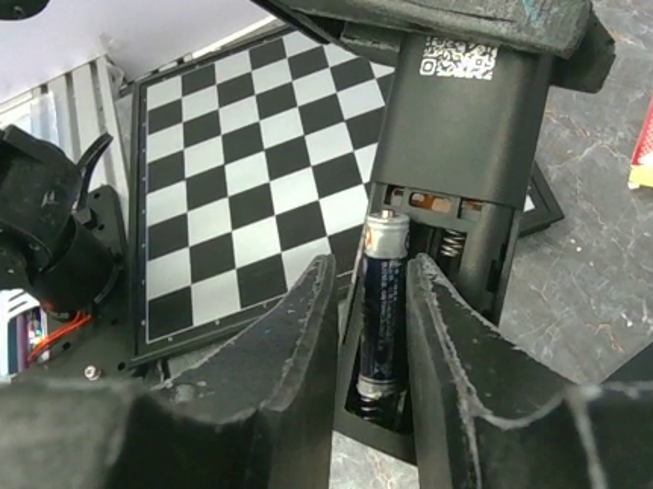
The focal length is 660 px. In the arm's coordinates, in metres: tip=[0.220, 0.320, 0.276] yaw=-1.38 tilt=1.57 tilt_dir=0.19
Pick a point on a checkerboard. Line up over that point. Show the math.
Checkerboard: pixel (264, 121)
Going straight down, the gripper lands at: (373, 266)
Offset right in the picture ~ -0.159 m
Offset up in the picture ~ 0.319 m
Picture right, in the arm's axes = (cos(yaw), sin(yaw)) = (cos(-1.38), sin(-1.38)) = (0.190, -0.982)
Picture up, in the arm's axes = (-sin(yaw), cos(yaw)) = (0.982, 0.190)
Move = offset right * picture right + offset up * picture up = -0.159 * (0.190, -0.982) + 0.319 * (0.982, 0.190) = (0.283, 0.217) m
New position = tip + move = (0.220, 0.320) + (0.283, 0.217) = (0.503, 0.537) m
Length of the move = sqrt(0.283**2 + 0.217**2) = 0.357 m
Already lined up (within 0.02 m)? 0.357 >= 0.02, so no
